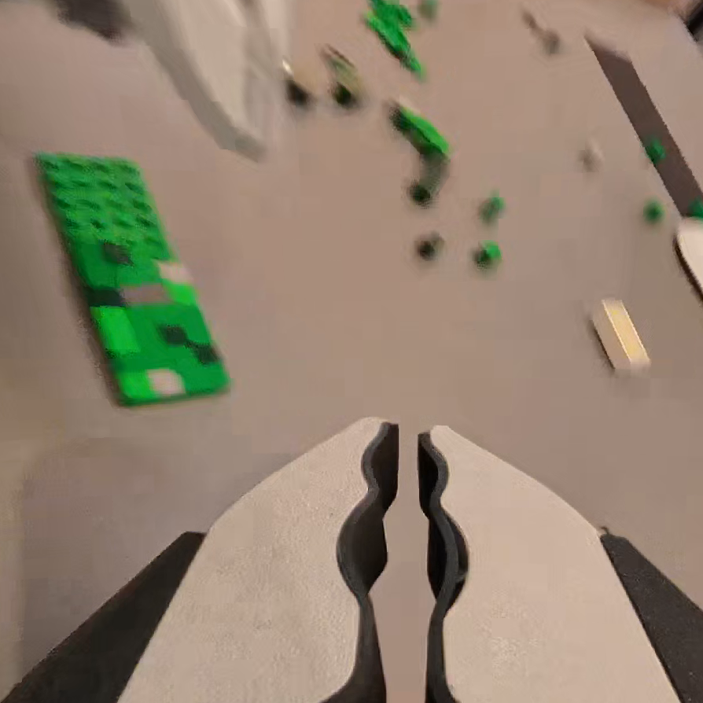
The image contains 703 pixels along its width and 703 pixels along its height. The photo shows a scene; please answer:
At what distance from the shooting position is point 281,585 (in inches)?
3.22

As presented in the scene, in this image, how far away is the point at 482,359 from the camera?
27.6cm

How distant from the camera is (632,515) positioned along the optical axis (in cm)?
26.0

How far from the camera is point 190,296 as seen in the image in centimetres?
22.4

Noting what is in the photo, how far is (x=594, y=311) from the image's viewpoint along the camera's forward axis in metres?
0.33

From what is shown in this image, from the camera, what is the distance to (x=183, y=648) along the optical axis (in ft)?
0.24

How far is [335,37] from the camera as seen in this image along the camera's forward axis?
36.4 centimetres

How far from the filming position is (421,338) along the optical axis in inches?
10.52

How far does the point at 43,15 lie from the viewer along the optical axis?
0.918 ft
